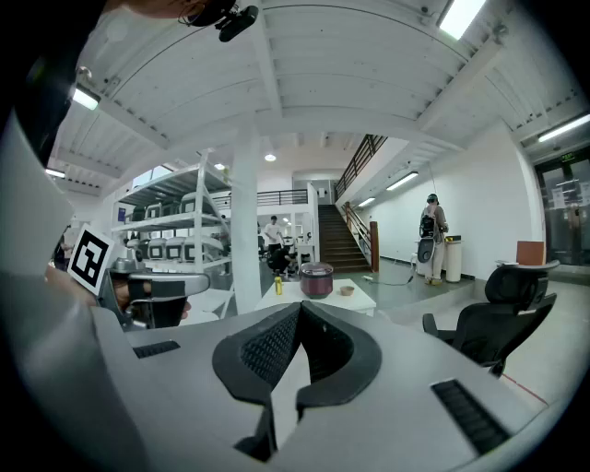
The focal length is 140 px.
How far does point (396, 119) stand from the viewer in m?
1.40

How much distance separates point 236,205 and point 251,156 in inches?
23.41

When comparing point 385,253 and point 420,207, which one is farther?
point 385,253

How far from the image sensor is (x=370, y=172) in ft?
10.45

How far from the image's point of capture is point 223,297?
129.1 cm

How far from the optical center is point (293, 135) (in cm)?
638.4

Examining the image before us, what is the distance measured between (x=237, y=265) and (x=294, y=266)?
248.9cm

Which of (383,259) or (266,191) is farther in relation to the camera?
(266,191)

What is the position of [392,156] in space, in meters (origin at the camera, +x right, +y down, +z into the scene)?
(1.709, -1.499, 2.167)

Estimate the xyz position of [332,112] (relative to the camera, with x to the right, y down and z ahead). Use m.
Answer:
(0.388, -1.580, 1.436)

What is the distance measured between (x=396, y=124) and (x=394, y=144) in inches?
27.40

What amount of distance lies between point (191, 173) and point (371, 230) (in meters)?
3.63

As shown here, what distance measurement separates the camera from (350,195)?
4831mm

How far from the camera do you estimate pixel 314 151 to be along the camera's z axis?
24.450 feet

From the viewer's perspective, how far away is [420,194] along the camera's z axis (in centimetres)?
285.5

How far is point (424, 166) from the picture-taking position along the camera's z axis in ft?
8.31

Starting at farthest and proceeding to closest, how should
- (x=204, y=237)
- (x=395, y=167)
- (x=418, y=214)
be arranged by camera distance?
(x=418, y=214) → (x=395, y=167) → (x=204, y=237)

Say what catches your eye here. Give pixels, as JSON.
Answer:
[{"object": "standing person", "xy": [432, 226]}]
